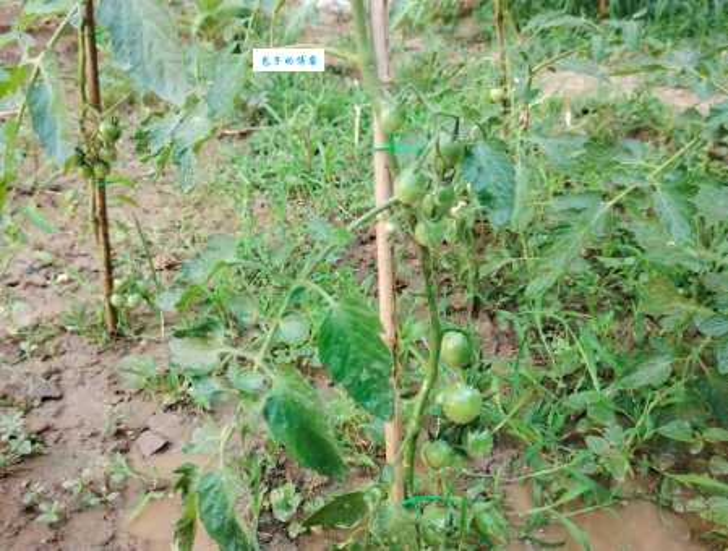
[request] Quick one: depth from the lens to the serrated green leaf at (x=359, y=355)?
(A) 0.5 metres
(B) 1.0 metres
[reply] B
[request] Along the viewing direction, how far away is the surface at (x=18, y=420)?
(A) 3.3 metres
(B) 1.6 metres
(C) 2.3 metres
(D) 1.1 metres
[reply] B
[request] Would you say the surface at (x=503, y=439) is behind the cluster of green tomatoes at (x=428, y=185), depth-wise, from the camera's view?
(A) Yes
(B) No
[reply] A
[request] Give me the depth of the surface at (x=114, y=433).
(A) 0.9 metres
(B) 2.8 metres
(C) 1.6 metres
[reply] C
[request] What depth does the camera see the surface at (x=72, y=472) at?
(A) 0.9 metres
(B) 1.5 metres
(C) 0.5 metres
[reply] B
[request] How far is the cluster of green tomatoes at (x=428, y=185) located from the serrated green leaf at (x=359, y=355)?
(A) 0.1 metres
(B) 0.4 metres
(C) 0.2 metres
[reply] C
